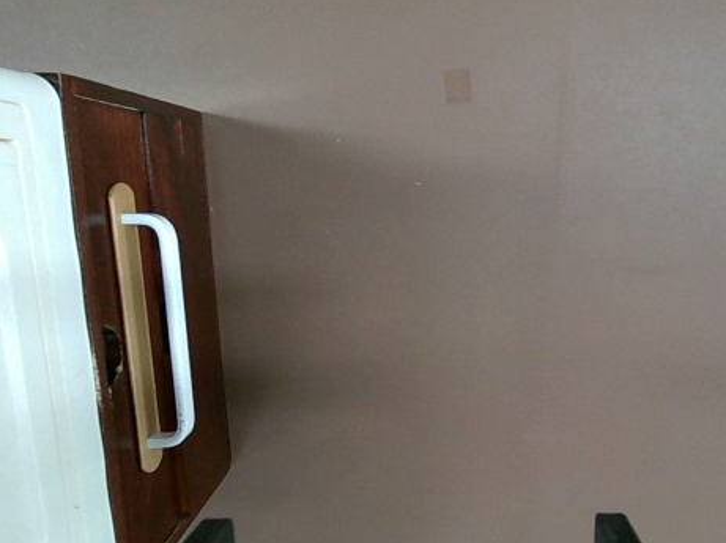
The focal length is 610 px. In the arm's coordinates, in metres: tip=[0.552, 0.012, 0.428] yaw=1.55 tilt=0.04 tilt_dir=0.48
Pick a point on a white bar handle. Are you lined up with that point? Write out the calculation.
White bar handle: pixel (162, 229)
Spot straight below the gripper: (432, 268)
Error right in the picture ≈ -0.180 m
Error up in the picture ≈ 0.052 m
Picture right, in the arm's axes = (cos(yaw), sin(yaw)) = (cos(1.55), sin(1.55)) = (0.021, 1.000)
Picture up, in the arm's axes = (-sin(yaw), cos(yaw)) = (-1.000, 0.021)
Move = error right × picture right + error up × picture up = -0.180 × (0.021, 1.000) + 0.052 × (-1.000, 0.021) = (-0.056, -0.179) m
Target = tip + move = (0.552, 0.012) + (-0.056, -0.179) = (0.496, -0.167) m
Distance to move = √((-0.056)² + (-0.179)²) = 0.188 m
Lined up (within 0.02 m)? 0.188 ≥ 0.02, so no
